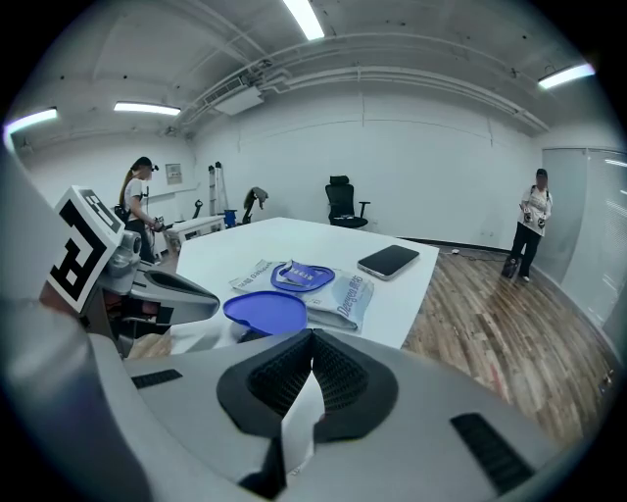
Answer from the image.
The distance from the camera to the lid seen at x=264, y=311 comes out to 0.6 ft.
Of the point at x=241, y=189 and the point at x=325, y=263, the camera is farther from the point at x=241, y=189.
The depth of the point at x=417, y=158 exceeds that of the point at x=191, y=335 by 5.5 ft.
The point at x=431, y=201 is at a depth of 6.7 ft.
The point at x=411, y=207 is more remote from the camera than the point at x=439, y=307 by 3.8 ft.
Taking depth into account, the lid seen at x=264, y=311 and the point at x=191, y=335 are 0.4 ft apart.
